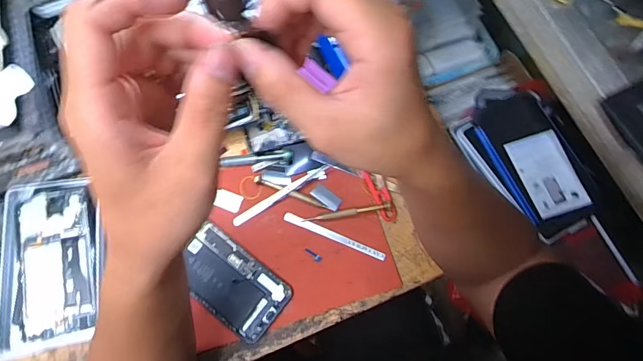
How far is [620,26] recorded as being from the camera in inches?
12.12

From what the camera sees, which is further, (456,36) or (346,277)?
(456,36)

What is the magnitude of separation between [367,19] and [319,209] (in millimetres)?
325

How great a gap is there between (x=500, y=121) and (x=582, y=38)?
0.224 meters

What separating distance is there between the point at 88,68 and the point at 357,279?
36.5 centimetres

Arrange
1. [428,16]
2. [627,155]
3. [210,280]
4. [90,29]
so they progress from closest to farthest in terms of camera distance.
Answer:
[90,29]
[627,155]
[210,280]
[428,16]

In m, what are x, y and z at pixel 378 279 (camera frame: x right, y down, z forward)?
(0.066, 0.116, 0.463)

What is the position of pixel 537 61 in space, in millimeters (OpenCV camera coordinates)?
(187, -103, 343)

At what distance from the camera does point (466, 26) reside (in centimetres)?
68.3

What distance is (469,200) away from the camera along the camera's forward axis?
0.331m

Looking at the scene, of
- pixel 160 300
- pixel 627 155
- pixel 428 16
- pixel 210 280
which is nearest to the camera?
pixel 160 300

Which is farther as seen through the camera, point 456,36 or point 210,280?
point 456,36

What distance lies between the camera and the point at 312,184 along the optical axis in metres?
0.494

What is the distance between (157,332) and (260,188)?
0.236 meters

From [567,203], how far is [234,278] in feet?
1.314

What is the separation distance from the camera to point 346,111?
20.1 centimetres

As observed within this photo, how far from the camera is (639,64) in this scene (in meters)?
0.300

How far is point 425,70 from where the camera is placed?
661mm

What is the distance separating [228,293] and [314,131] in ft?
1.008

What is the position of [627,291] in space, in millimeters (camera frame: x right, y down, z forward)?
(362, 131, 469)

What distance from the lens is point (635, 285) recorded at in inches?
18.09

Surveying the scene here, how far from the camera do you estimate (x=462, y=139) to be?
53.0 centimetres

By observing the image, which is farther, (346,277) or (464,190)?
(346,277)
